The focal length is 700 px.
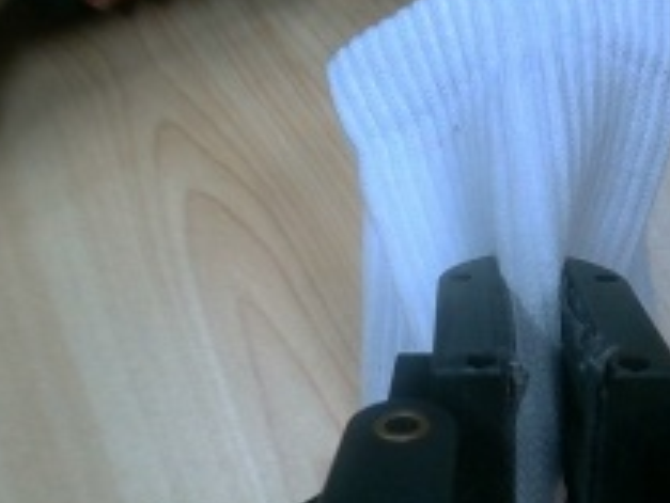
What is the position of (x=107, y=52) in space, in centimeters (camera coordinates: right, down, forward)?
(-7.1, -6.3, 24.3)

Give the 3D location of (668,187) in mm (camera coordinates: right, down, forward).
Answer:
(86, -17, 170)

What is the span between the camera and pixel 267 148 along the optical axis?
0.21 meters

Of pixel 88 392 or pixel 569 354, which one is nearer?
pixel 569 354

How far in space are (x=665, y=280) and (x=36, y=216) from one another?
17.6 centimetres

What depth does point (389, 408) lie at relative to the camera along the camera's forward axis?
0.07 meters

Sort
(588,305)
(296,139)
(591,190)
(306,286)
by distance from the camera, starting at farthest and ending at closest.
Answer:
(296,139) > (306,286) > (591,190) > (588,305)

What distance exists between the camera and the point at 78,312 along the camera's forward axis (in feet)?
0.66

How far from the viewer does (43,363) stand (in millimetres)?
197

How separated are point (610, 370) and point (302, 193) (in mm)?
136

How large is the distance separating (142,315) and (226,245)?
2.8cm

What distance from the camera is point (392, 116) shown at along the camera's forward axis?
0.12 m

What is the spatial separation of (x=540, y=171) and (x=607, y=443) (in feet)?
0.14

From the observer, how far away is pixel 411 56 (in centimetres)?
11.9

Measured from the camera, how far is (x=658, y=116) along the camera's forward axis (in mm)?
108

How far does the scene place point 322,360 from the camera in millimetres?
176

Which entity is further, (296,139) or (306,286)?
(296,139)

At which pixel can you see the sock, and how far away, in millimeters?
[533,110], 101 millimeters
